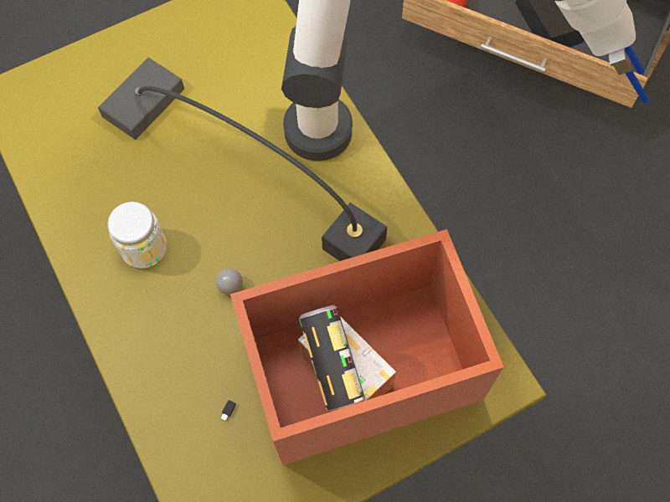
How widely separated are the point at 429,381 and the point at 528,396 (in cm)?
23.3

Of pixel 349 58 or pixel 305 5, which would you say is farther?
pixel 349 58

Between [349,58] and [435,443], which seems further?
[349,58]

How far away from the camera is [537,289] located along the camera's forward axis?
2124 millimetres

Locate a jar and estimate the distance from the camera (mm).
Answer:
[136, 234], 1238 mm

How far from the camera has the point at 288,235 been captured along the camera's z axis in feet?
4.402

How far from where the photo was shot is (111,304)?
4.262 feet

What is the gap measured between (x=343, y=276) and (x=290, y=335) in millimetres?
168

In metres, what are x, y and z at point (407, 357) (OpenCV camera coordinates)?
(0.105, 0.155, 1.258)

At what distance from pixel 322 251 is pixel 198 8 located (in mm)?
515

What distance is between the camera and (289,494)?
1186 millimetres

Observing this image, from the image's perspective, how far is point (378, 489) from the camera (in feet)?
3.896

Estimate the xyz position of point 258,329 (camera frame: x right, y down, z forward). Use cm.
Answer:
(-11.0, 11.2, 123.7)

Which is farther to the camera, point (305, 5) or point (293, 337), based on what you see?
point (293, 337)

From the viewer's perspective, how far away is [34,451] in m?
1.980

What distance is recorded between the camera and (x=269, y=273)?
1317mm

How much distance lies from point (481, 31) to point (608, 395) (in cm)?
90.3

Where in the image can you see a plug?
[228,409]

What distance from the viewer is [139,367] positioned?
1260 mm
